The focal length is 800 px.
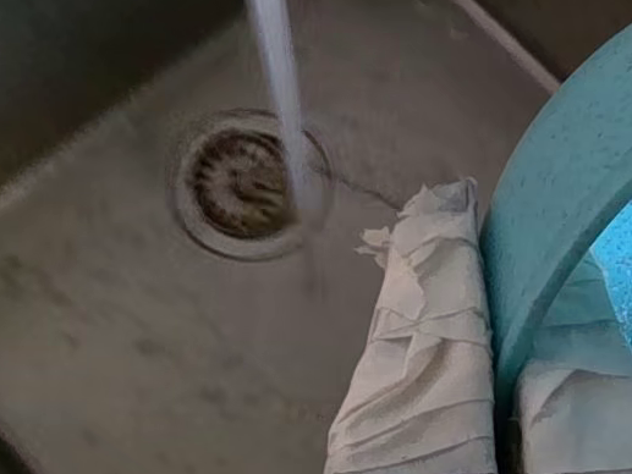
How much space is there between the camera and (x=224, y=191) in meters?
0.598

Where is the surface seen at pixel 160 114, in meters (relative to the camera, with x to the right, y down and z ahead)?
(-0.114, -0.092, 0.612)

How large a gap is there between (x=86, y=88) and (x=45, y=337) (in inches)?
6.79

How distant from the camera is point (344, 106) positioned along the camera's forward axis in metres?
0.619

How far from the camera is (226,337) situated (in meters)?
0.566

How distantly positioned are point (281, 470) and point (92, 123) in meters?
0.283

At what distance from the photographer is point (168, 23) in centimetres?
57.3

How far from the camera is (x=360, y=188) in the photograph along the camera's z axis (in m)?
0.601

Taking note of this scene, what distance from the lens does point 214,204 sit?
1.951 feet

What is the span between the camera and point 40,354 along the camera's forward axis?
55.8cm

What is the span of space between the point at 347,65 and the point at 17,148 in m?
0.247

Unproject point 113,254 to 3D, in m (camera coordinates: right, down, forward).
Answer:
(-0.142, 0.013, 0.581)

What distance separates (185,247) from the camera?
1.918 ft

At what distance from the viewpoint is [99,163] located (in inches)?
23.62

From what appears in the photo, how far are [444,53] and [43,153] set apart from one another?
1.022 ft

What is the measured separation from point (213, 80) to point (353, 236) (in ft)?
0.533

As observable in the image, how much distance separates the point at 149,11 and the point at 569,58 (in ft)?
1.023

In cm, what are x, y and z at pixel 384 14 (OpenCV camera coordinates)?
(5.7, -18.0, 64.1)
